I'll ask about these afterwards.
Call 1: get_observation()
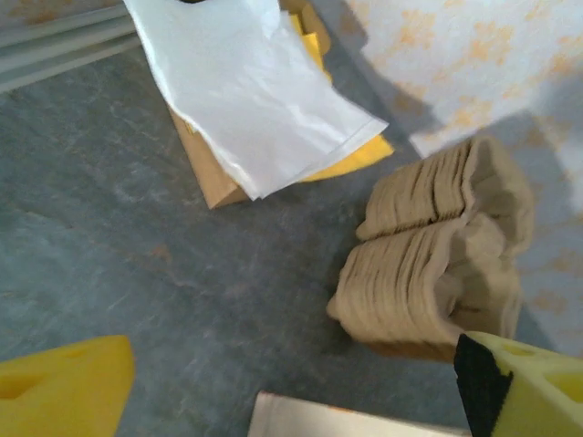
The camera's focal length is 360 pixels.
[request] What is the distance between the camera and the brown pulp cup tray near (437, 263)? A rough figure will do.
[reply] approximately 27 centimeters
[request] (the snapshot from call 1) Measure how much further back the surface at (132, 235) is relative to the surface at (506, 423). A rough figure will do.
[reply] approximately 22 centimeters
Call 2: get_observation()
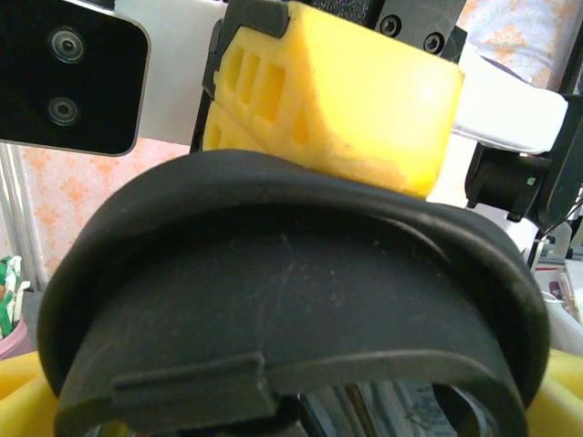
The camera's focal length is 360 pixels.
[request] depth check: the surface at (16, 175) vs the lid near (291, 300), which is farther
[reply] the surface at (16, 175)
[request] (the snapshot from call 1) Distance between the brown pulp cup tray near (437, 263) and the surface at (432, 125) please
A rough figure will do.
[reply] approximately 35 centimeters
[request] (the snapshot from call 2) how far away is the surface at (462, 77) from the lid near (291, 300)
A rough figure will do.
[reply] approximately 5 centimeters
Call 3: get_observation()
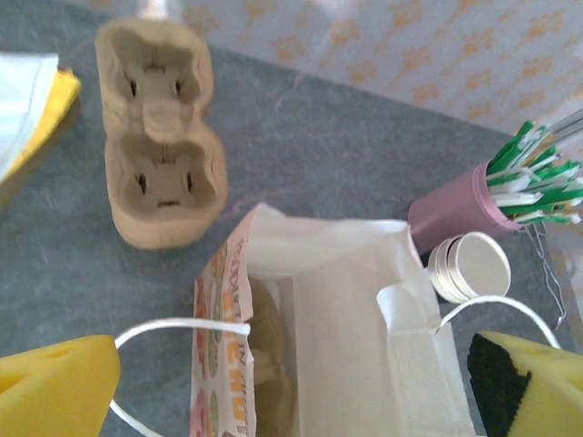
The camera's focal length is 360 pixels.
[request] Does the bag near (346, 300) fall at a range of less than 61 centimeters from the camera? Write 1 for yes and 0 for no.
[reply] 1
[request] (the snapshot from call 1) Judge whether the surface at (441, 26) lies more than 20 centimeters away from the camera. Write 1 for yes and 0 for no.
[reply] 1
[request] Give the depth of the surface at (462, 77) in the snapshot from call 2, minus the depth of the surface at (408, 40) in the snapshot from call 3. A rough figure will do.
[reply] -52 centimeters
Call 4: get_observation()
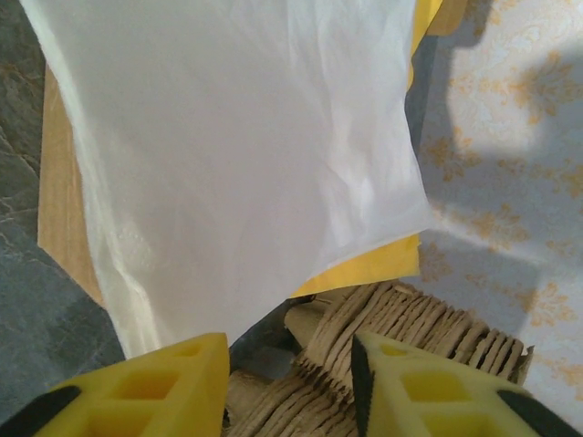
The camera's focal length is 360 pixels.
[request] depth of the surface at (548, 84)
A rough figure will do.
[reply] approximately 31 centimeters
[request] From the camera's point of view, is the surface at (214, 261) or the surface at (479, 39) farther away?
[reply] the surface at (479, 39)
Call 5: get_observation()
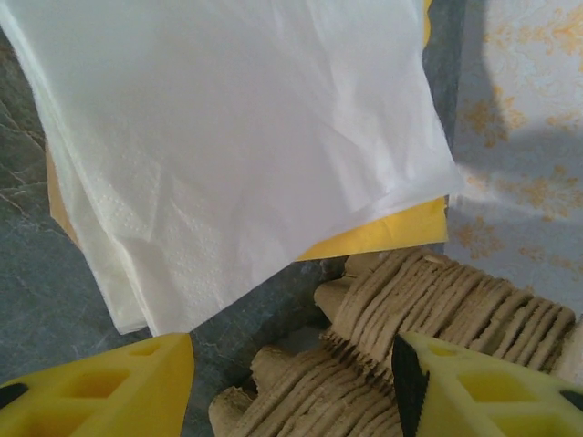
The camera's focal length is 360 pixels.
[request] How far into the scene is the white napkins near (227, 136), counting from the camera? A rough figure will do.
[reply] approximately 12 centimeters
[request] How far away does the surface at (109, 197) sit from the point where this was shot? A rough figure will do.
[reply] approximately 9 centimeters
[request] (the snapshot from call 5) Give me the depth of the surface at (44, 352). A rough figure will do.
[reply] approximately 16 centimeters
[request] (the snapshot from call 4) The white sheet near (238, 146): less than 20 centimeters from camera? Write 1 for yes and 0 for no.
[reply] 1
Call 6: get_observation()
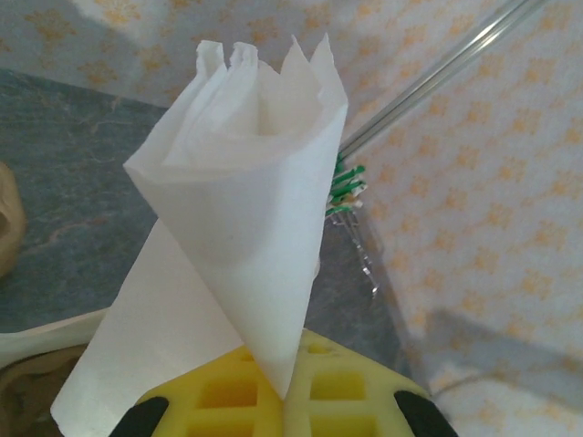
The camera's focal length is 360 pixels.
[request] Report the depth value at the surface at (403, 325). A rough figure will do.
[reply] approximately 88 centimeters
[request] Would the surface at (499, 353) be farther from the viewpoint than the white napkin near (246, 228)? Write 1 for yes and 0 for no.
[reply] 1
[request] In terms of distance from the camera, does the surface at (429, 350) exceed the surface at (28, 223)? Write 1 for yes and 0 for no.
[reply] 1
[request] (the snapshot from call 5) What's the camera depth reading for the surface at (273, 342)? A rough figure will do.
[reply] approximately 27 centimeters
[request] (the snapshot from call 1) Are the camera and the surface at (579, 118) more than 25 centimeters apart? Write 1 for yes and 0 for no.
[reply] 1
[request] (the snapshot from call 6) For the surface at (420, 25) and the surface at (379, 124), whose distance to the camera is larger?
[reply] the surface at (379, 124)
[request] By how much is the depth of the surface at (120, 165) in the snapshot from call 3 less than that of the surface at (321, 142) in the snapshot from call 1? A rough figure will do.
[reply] 6 centimeters
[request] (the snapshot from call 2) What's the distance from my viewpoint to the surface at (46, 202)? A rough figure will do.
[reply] approximately 75 centimeters
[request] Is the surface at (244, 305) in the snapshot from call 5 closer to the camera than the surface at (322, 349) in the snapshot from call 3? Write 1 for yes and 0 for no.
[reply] 1
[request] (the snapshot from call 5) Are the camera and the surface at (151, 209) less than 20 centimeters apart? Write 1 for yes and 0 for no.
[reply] 1
